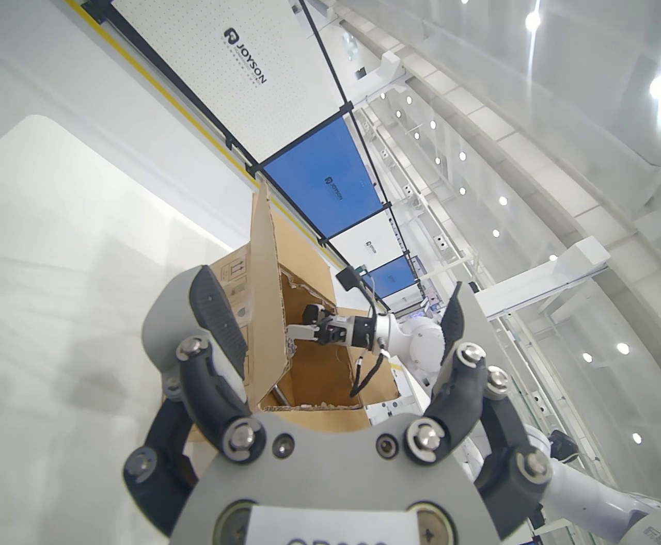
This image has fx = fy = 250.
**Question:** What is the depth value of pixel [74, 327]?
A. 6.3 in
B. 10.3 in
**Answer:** B

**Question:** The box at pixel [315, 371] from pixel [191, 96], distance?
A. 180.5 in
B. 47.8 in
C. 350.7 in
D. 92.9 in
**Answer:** D

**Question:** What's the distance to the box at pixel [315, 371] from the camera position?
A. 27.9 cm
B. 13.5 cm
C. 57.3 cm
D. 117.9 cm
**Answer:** C

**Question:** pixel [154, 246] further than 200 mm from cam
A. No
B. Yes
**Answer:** B

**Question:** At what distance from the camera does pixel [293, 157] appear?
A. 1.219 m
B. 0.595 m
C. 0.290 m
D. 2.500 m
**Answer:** D

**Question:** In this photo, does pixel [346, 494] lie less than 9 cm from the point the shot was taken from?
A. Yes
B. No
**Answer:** A

